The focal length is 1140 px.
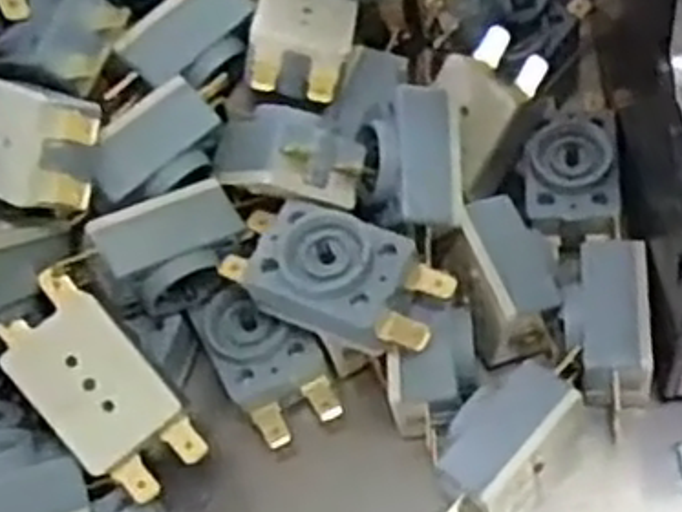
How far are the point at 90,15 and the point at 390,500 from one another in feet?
0.49

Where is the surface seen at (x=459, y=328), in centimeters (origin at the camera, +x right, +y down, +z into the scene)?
(3.0, 1.8, 28.9)

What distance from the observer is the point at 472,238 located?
0.969 feet

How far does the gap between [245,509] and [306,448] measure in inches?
0.90

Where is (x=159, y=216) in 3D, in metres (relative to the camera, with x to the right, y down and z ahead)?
(-0.045, -0.010, 0.298)

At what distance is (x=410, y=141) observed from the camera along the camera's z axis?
11.66 inches

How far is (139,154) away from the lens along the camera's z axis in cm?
30.3

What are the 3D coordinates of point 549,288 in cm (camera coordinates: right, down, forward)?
(5.4, 0.8, 29.3)

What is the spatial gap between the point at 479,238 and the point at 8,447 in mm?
127

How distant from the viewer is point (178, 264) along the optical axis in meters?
0.30

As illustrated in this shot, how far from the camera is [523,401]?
277 mm

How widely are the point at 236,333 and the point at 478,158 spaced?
0.262 ft

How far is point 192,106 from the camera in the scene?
0.31 meters

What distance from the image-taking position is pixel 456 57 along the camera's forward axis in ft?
1.04

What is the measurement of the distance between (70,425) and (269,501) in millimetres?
60

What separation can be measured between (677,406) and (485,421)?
0.184 ft

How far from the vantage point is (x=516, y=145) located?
32.1cm

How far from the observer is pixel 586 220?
0.31 m
